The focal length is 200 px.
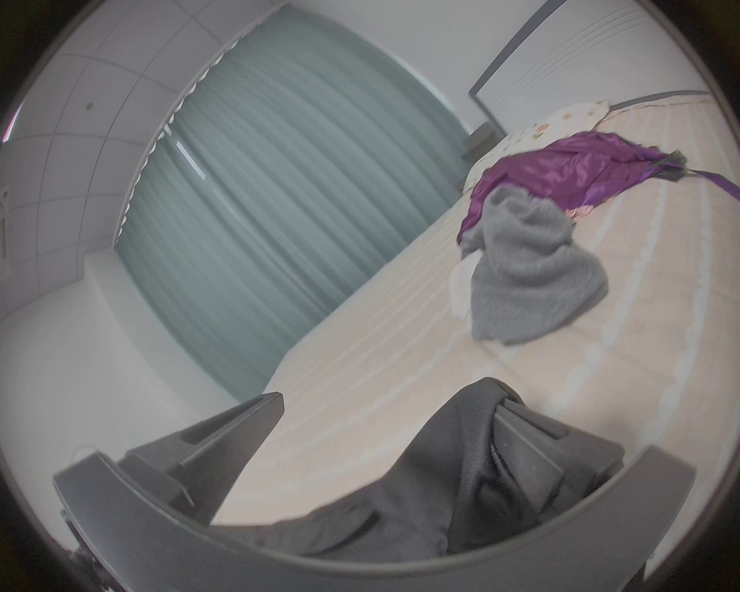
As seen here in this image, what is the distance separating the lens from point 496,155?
0.646 meters

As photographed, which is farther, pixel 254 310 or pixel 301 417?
pixel 254 310

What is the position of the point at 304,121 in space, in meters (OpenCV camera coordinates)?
(-0.456, -1.230, 1.087)

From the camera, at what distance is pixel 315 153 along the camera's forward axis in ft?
3.836

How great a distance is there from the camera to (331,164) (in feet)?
3.920

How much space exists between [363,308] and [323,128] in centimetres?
129.5

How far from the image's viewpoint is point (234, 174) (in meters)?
1.195

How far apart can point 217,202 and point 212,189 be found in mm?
126

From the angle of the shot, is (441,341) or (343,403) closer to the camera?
(441,341)

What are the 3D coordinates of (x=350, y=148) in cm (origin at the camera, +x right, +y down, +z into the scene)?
(-12.8, -100.2, 115.9)

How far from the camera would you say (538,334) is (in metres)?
0.154

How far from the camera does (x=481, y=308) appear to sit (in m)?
0.212

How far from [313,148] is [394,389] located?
1514 millimetres

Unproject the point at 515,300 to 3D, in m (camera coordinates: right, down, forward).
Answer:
(0.149, 0.004, 0.177)

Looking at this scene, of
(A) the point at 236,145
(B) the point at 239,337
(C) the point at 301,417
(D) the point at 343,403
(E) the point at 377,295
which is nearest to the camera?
(D) the point at 343,403

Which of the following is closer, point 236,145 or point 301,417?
point 301,417

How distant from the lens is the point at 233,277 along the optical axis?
4.771ft

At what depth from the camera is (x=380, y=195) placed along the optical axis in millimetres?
1264

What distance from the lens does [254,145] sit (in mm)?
1129

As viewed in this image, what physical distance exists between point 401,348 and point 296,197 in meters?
1.340

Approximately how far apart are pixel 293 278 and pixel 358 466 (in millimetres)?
1418

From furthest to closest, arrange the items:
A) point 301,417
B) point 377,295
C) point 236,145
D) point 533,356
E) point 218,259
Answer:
point 218,259, point 236,145, point 377,295, point 301,417, point 533,356

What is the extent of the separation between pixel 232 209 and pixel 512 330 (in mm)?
1779
